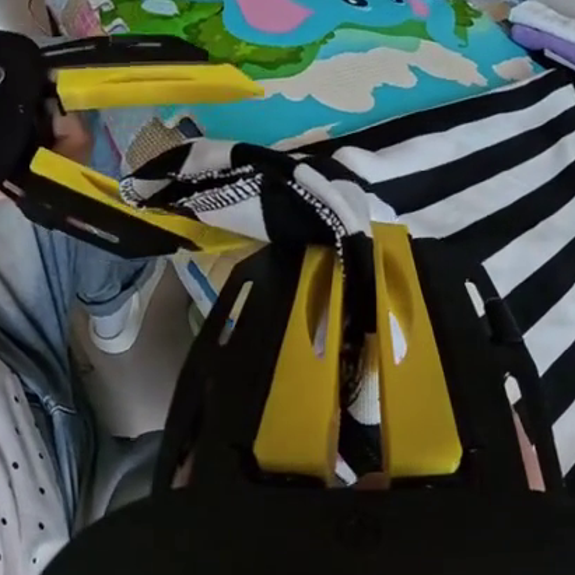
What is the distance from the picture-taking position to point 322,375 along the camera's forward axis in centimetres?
7.7

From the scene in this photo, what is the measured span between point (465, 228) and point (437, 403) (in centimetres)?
26.8

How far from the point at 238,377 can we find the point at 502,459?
5.1 centimetres

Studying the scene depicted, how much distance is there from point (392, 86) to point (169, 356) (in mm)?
684

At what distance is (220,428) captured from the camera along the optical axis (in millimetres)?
70

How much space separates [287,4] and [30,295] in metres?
0.517

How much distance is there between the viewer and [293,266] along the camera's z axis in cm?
10.0

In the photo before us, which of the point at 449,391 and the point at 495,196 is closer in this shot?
the point at 449,391

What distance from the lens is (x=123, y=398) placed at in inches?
30.71

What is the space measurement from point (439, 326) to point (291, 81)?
15.25 inches

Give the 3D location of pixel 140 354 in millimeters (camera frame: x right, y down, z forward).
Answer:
(-315, 147, 826)

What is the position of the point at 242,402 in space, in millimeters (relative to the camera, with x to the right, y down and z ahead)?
(-9, 21, 74)

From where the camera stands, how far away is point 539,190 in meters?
0.340

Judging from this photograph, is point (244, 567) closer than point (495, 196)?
Yes

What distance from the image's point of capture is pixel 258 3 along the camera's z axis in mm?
469

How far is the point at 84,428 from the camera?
433 millimetres

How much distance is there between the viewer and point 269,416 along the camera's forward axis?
7.1 centimetres

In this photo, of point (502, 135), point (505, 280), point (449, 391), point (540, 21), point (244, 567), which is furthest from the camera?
point (540, 21)

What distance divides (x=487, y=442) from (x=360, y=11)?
639 millimetres

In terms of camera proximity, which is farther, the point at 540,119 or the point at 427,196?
the point at 540,119

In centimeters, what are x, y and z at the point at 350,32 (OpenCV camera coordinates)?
(7.7, -35.1, 46.6)

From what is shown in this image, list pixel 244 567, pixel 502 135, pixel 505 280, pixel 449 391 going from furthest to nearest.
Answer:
pixel 502 135, pixel 505 280, pixel 449 391, pixel 244 567

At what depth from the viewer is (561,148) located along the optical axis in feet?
1.264
